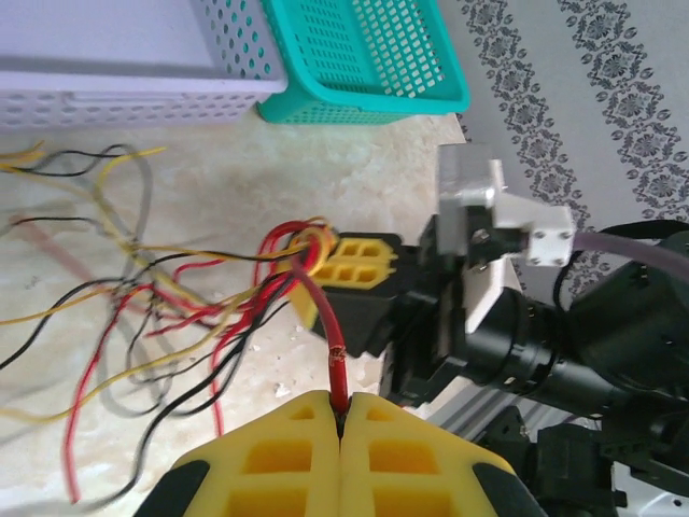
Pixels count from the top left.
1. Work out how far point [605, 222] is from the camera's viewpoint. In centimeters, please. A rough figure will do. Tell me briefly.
63 cm, roughly.
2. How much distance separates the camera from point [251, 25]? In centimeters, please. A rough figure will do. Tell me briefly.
35 cm from the camera.
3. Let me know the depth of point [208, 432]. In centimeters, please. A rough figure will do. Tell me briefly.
About 31 cm.
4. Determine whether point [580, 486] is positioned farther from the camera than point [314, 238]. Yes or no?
Yes
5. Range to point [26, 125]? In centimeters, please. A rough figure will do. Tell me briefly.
Somewhere near 28 cm.
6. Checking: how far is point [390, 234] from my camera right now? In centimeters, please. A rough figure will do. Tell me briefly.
It's 24 cm away.
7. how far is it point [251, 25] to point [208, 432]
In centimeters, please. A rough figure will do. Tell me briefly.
My estimate is 33 cm.
